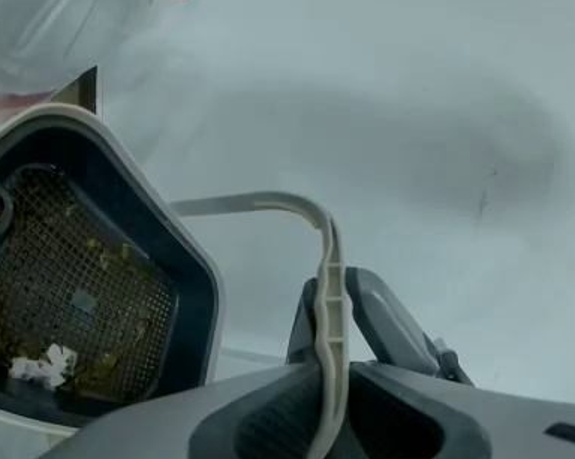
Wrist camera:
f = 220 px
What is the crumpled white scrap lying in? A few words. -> the dark mesh-bottomed basket
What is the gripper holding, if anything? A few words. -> a thin off-white curved handle
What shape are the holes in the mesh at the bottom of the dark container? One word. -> square
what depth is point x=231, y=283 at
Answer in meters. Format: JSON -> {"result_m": 0.463}
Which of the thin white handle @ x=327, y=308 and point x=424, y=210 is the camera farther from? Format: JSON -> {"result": "point x=424, y=210"}
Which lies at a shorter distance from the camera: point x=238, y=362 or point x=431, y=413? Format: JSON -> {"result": "point x=431, y=413"}
